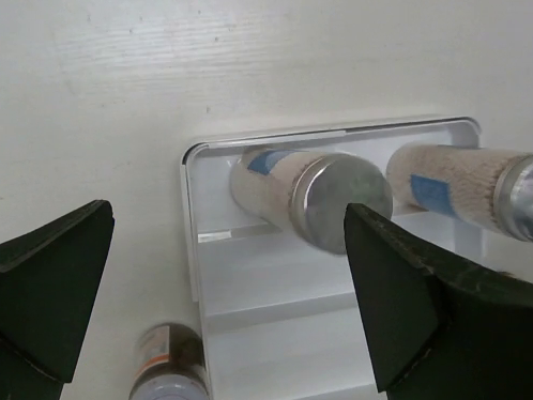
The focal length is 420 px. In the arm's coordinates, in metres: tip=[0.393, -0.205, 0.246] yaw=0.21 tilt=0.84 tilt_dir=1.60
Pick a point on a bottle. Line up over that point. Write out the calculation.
Bottle: pixel (169, 389)
Going straight down, the gripper lands at: (189, 172)
Offset right in the image ≈ -0.018 m
Offset up in the image ≈ -0.153 m
Image right, in the arm's axes = (cos(yaw), sin(yaw)) = (cos(0.21), sin(0.21)) = (0.978, 0.208)
Image up, in the arm's axes = (-sin(yaw), cos(yaw)) = (-0.208, 0.978)
Move = offset right * image right + offset up * image up = -0.018 * (0.978, 0.208) + (-0.153) * (-0.208, 0.978) = (0.014, -0.153) m
Target = tip + move = (0.393, -0.205) + (0.014, -0.153) = (0.407, -0.358) m
Distance to move = sqrt(0.014^2 + (-0.153)^2) = 0.154 m
Lined up before moving (within 0.02 m)? 0.154 >= 0.02, so no
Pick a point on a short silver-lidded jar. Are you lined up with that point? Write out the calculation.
Short silver-lidded jar: pixel (298, 189)
Going straight down, the gripper lands at: (189, 172)
Offset right in the image ≈ 0.053 m
Offset up in the image ≈ -0.002 m
Image right, in the arm's axes = (cos(yaw), sin(yaw)) = (cos(0.21), sin(0.21)) = (0.978, 0.208)
Image up, in the arm's axes = (-sin(yaw), cos(yaw)) = (-0.208, 0.978)
Move = offset right * image right + offset up * image up = 0.053 * (0.978, 0.208) + (-0.002) * (-0.208, 0.978) = (0.052, 0.009) m
Target = tip + move = (0.393, -0.205) + (0.052, 0.009) = (0.445, -0.196) m
Distance to move = sqrt(0.052^2 + 0.009^2) = 0.053 m
Lined up (within 0.02 m)? 0.053 >= 0.02, so no
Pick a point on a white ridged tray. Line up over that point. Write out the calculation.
White ridged tray: pixel (284, 337)
Going straight down, the gripper lands at: (189, 172)
Offset right in the image ≈ 0.092 m
Offset up in the image ≈ -0.165 m
Image right, in the arm's axes = (cos(yaw), sin(yaw)) = (cos(0.21), sin(0.21)) = (0.978, 0.208)
Image up, in the arm's axes = (-sin(yaw), cos(yaw)) = (-0.208, 0.978)
Move = offset right * image right + offset up * image up = 0.092 * (0.978, 0.208) + (-0.165) * (-0.208, 0.978) = (0.124, -0.142) m
Target = tip + move = (0.393, -0.205) + (0.124, -0.142) = (0.517, -0.347) m
Distance to move = sqrt(0.124^2 + (-0.142)^2) = 0.189 m
Lined up before moving (within 0.02 m)? 0.189 >= 0.02, so no
